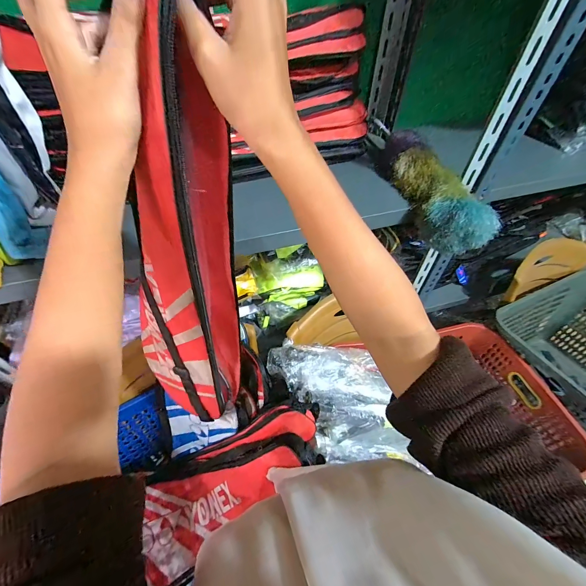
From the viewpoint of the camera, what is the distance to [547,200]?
1274mm

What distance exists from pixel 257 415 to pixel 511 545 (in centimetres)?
51.1

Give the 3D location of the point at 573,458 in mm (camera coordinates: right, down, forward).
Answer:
(732, 432, 750)

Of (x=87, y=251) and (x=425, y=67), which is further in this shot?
(x=425, y=67)

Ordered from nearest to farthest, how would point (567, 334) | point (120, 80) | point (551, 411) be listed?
point (120, 80) < point (551, 411) < point (567, 334)

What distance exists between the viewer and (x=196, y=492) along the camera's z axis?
0.733 meters

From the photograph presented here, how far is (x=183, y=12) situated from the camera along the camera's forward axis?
0.177 m

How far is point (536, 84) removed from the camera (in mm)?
487

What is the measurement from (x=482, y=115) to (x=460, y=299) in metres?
0.766

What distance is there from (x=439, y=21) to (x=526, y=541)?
0.883m

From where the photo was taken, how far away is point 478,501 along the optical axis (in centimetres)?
18.7

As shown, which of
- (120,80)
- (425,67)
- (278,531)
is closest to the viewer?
(120,80)

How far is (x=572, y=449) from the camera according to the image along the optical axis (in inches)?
29.33

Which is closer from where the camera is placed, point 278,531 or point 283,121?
point 283,121

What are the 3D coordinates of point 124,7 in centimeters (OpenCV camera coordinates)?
(-10.4, -17.5, 17.6)

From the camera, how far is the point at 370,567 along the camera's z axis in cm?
18.4

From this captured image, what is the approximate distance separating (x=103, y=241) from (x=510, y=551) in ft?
1.060

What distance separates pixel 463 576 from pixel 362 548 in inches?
2.51

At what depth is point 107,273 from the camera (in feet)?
0.732

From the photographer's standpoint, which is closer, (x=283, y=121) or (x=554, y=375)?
(x=283, y=121)

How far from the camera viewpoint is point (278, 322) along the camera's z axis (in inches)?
34.90

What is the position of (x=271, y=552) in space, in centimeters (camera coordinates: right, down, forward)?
(-1.6, 18.9, 20.9)

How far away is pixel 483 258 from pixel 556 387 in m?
0.514
